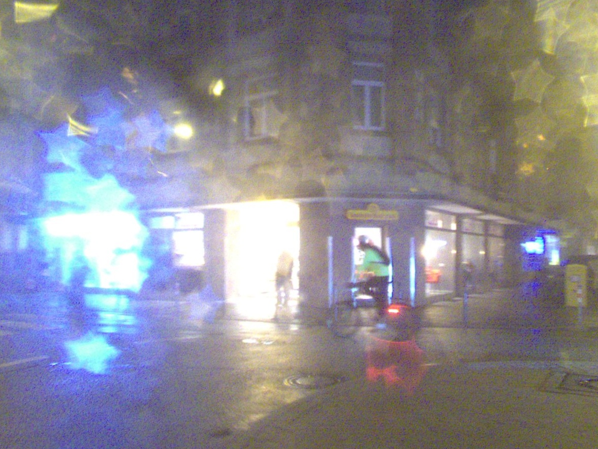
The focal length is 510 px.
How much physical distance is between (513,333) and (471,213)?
9.17 meters

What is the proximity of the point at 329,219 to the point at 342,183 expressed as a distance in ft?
3.59

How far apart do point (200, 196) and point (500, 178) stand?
13.5 meters

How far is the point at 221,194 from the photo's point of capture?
16.9 m

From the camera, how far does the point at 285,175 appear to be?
608 inches

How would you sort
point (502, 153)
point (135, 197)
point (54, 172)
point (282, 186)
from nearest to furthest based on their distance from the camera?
point (282, 186) < point (135, 197) < point (54, 172) < point (502, 153)

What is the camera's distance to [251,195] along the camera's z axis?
14399 millimetres

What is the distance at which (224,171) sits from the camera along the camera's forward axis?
1663cm

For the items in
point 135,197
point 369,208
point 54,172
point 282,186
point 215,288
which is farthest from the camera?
point 54,172

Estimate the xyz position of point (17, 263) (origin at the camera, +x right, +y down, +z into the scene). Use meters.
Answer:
(-13.31, 1.79, 24.24)

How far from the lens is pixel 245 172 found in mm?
16370

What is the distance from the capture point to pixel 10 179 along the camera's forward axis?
961 inches

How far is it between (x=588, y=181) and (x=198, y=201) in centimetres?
5956

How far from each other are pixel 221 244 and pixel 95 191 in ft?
24.2

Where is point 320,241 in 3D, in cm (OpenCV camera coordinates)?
(62, 47, 1450)

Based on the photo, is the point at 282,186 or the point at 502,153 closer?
the point at 282,186

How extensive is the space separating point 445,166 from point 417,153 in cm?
300

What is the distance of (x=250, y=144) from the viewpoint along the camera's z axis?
16.2 m

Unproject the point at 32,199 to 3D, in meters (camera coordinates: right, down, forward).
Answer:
(-12.08, -1.09, 23.28)

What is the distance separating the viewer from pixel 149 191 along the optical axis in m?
19.0

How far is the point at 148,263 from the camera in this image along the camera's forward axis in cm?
1864

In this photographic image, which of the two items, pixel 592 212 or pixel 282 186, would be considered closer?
pixel 282 186

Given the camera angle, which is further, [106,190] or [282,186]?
[106,190]
